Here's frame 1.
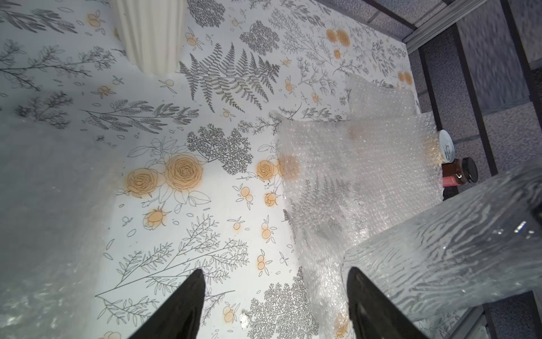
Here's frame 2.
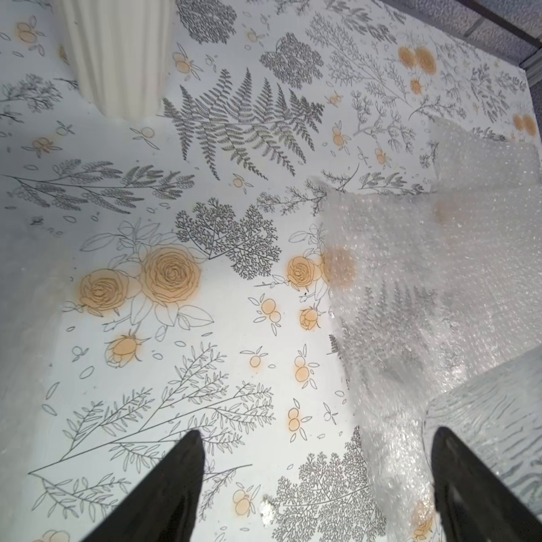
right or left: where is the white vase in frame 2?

Left.

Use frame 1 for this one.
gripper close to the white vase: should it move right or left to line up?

Left.

